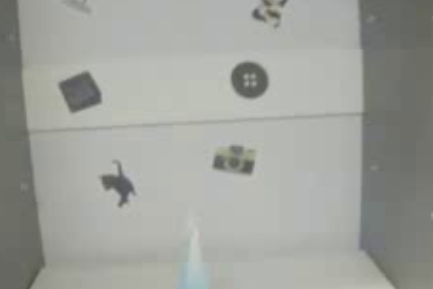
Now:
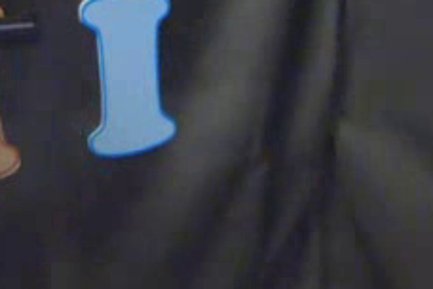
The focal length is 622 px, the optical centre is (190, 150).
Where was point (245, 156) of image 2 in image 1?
out of view
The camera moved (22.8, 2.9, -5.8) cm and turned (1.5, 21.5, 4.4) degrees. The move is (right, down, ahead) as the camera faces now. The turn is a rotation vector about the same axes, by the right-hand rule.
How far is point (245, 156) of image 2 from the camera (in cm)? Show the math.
Match in image 1: out of view, so can't triangulate
Estimated depth ≈ 99.4 cm
